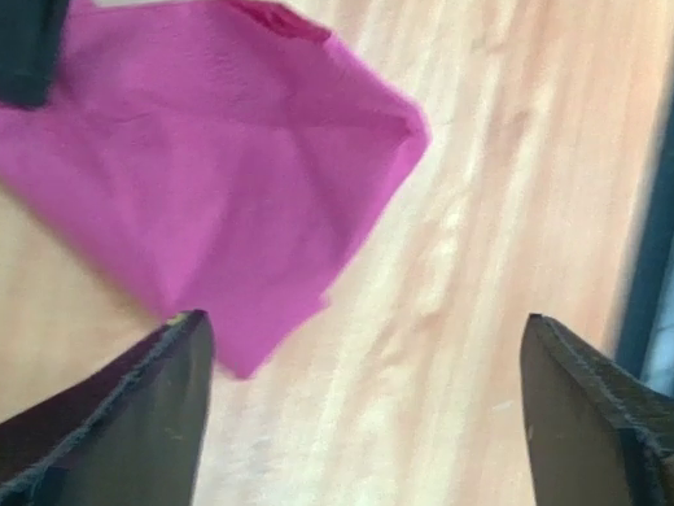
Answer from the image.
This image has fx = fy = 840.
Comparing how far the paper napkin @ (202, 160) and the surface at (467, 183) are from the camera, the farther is the surface at (467, 183).
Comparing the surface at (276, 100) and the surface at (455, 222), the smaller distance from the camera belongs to the surface at (276, 100).
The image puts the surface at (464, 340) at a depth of 28 cm.
